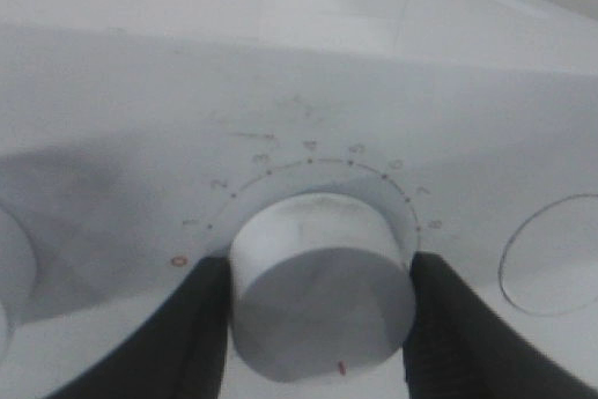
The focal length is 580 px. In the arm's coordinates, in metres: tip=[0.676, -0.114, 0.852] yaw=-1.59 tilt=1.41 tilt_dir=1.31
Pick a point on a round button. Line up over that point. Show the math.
Round button: pixel (567, 255)
Spot straight below the gripper: (513, 289)
Offset right in the picture ≈ -0.001 m
Offset up in the picture ≈ 0.007 m
Picture right, in the arm's axes = (cos(yaw), sin(yaw)) = (cos(-1.59), sin(-1.59)) = (-0.019, -1.000)
Picture up, in the arm's axes = (-sin(yaw), cos(yaw)) = (1.000, -0.019)
Move = offset right × picture right + offset up × picture up = -0.001 × (-0.019, -1.000) + 0.007 × (1.000, -0.019) = (0.007, 0.001) m
Target = tip + move = (0.676, -0.114) + (0.007, 0.001) = (0.683, -0.113) m
Distance to move = √(0.007² + 0.001²) = 0.007 m
Already lined up (within 0.02 m)? 0.007 < 0.02, so yes
